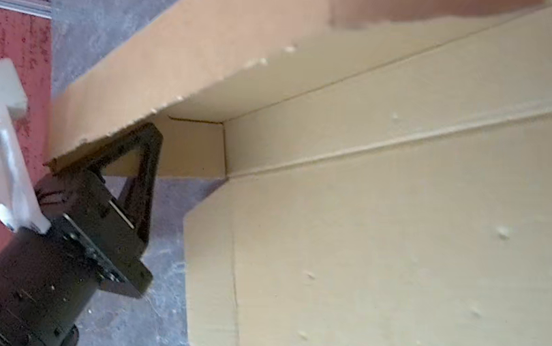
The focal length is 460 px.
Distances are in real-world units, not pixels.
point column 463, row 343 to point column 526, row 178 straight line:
7.1 centimeters.
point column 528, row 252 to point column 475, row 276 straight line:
2.2 centimeters.
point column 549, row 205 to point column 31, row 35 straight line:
78.4 centimeters.
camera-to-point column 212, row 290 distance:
36.3 centimeters.
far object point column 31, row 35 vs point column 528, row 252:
Point column 31, row 35.
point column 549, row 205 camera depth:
22.1 centimeters.
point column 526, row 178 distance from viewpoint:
22.7 centimeters.
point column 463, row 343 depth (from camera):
23.8 centimeters.
